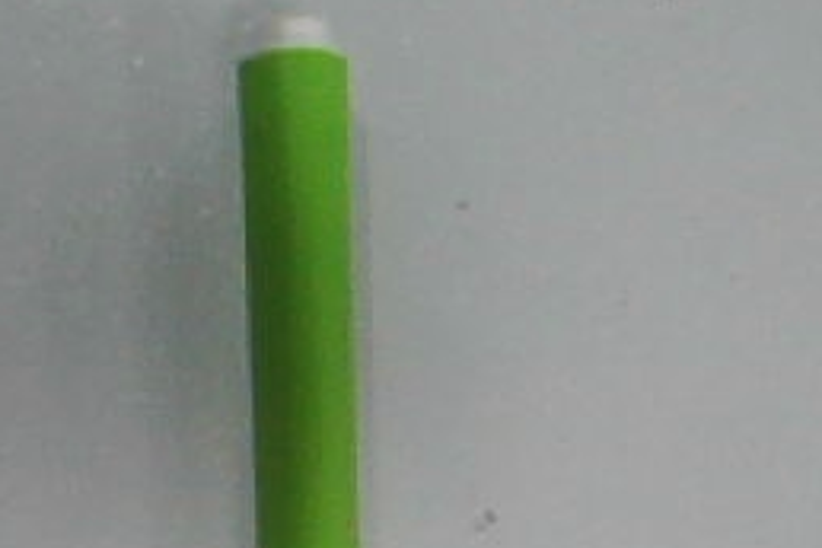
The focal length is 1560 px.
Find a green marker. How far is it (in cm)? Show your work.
Location: (294, 74)
Edge pixels: (257, 479), (359, 476)
Apparent size = √((359 - 257)² + (479 - 476)²) = 102 px
Actual size ≈ 1.5 cm
Distance from the camera = focal length × actual size / apparent size = 1560 × 1.5 / 102 = 22.9 cm
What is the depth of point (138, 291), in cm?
23.5
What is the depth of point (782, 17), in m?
0.24
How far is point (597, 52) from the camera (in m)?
0.24
